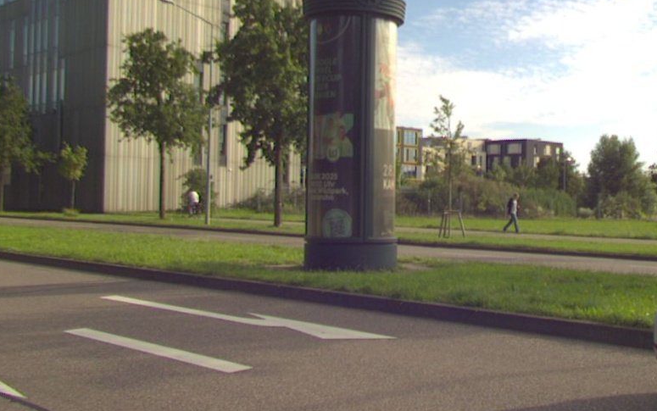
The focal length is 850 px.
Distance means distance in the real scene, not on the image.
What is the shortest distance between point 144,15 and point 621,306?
61.4 m

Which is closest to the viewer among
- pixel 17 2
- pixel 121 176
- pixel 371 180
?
pixel 371 180

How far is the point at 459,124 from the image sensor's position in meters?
28.9

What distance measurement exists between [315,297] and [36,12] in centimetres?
6873

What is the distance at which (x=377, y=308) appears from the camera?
10.1 metres

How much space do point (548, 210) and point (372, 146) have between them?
54836 mm

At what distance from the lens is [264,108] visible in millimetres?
34871

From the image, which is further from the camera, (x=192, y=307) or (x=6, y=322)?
(x=192, y=307)

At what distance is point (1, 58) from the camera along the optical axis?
78.3 meters

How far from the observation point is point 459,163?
29.2m

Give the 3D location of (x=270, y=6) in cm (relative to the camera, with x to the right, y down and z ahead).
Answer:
(-239, -819, 3604)

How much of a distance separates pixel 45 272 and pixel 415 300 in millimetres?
8859

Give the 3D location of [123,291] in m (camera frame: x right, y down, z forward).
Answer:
(-2.94, 1.20, 12.92)

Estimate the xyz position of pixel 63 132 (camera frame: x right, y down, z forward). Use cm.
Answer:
(-2024, -557, 6888)

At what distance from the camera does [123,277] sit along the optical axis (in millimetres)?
14672

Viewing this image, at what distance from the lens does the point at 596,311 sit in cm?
832

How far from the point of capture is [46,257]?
56.8ft

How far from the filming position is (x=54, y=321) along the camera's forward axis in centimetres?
996

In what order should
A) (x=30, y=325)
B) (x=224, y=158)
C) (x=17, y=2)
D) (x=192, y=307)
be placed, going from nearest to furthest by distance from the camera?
(x=30, y=325) < (x=192, y=307) < (x=224, y=158) < (x=17, y=2)

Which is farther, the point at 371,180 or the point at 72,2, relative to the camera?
the point at 72,2

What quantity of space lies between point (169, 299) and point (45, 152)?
207ft

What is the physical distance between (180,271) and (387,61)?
458 centimetres

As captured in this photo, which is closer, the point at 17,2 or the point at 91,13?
the point at 91,13
